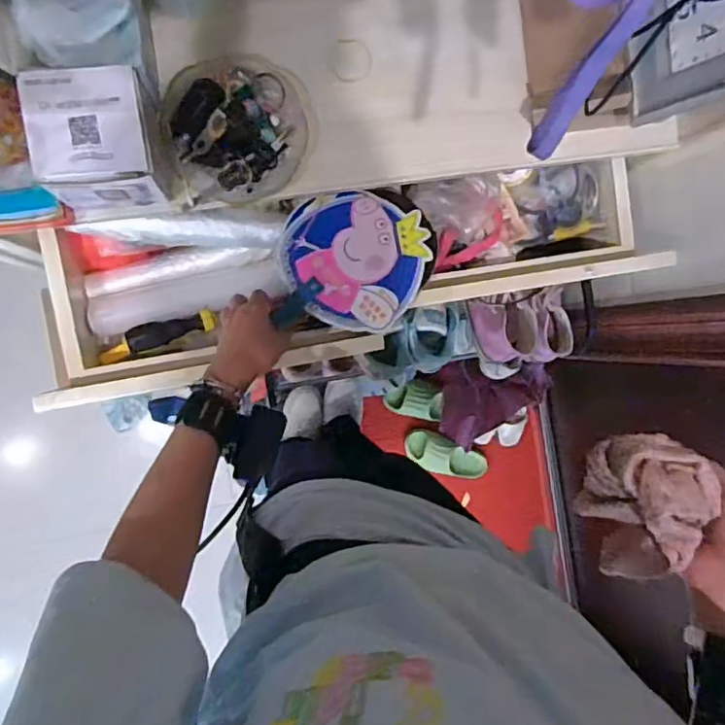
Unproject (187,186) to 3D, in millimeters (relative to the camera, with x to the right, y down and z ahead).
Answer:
(-182, -183, 599)

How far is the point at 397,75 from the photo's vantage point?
2.139ft

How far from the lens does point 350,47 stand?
635mm

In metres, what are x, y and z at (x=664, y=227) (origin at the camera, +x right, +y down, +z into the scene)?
(0.446, -0.199, 0.855)

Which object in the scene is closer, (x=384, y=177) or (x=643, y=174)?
(x=384, y=177)

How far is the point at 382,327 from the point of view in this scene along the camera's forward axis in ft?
2.180

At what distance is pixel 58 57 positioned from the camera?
504mm

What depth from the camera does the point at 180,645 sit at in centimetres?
33.8

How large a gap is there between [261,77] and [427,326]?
0.529 meters

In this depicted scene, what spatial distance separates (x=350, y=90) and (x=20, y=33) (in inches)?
12.66

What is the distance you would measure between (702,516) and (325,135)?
538 millimetres

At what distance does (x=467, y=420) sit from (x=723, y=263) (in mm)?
783

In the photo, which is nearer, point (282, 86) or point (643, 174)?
point (282, 86)

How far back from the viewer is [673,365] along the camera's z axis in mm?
906

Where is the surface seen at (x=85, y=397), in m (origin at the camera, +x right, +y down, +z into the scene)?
(-0.316, 0.039, 0.659)

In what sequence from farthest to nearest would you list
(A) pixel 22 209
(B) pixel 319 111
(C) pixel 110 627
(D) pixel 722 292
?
1. (D) pixel 722 292
2. (B) pixel 319 111
3. (A) pixel 22 209
4. (C) pixel 110 627

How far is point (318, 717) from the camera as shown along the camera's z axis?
25.0cm

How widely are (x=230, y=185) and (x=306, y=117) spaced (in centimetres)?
11.0

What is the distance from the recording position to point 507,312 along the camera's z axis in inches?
41.14

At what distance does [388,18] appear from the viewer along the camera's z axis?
0.628 m

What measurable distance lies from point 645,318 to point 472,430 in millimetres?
640

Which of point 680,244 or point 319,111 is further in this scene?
point 680,244

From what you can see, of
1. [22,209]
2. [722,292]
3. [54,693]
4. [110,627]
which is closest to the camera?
[54,693]
